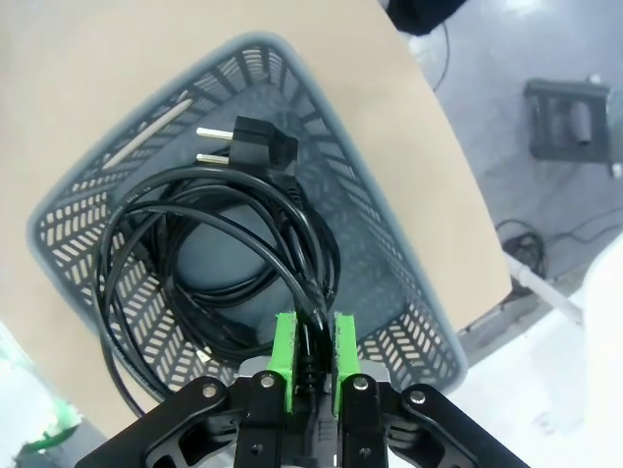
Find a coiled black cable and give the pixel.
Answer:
(208, 249)

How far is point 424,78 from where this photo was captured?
0.309 metres

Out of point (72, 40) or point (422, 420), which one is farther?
point (72, 40)

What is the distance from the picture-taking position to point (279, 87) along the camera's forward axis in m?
0.293

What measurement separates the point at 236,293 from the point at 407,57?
283 millimetres

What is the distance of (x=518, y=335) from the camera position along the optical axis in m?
1.322

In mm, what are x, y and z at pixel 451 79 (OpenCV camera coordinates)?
(494, -546, 1115)

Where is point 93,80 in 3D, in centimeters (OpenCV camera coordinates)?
(-21.2, -15.1, 28.1)

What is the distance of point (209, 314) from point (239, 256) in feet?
0.213

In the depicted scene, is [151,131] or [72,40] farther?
[72,40]

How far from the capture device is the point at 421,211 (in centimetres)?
34.7

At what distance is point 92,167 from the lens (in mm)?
201

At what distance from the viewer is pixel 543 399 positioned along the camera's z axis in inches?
40.44

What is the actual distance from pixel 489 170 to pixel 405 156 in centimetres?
106.9

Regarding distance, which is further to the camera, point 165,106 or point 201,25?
point 201,25

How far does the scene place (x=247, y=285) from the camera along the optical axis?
34.7 centimetres

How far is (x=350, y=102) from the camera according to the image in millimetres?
312

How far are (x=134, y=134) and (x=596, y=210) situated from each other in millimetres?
1813
